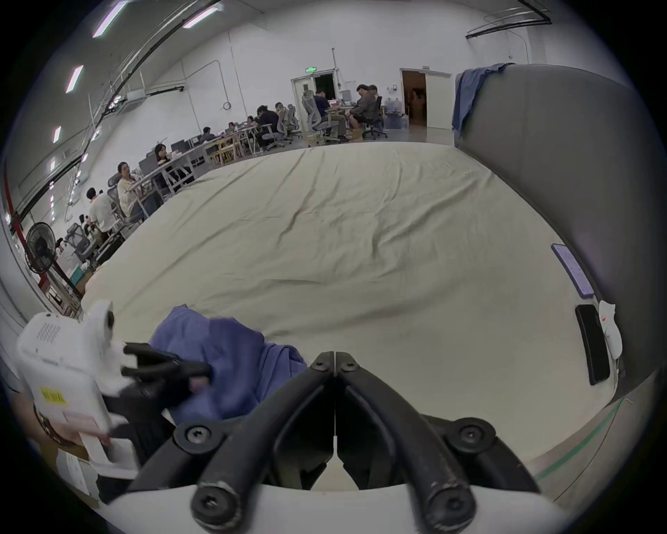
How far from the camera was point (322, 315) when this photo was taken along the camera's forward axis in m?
0.282

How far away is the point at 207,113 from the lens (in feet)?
17.185

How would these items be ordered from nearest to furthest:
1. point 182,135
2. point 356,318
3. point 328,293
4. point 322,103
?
point 356,318 < point 328,293 < point 322,103 < point 182,135

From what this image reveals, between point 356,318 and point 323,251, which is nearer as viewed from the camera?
point 356,318

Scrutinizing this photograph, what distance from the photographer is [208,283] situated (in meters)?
0.365

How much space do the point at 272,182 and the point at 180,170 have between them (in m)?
1.729

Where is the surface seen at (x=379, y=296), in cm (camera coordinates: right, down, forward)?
(7.0, 4.3, 29.0)

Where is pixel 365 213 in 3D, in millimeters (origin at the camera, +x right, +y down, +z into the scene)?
(77, -128, 457)

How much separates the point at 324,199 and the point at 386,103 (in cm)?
623.1

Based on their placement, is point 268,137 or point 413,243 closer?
point 413,243

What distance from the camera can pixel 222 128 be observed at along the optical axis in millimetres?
5763

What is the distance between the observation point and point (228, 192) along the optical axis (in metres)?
0.760

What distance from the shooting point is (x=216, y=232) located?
0.512 m

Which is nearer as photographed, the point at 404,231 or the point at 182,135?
the point at 404,231

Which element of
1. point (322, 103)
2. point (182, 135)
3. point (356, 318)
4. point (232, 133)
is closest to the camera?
point (356, 318)

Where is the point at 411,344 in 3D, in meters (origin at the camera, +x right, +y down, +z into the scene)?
(0.101, 0.099, 0.231)

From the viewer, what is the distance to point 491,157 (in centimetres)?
58.4

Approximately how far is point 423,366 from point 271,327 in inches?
8.57

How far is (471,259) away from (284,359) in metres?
0.351

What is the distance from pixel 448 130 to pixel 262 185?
7.016 meters

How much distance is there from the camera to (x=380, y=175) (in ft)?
2.071

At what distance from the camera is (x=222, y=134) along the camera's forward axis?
438.8 cm

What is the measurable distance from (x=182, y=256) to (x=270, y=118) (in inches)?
190.24
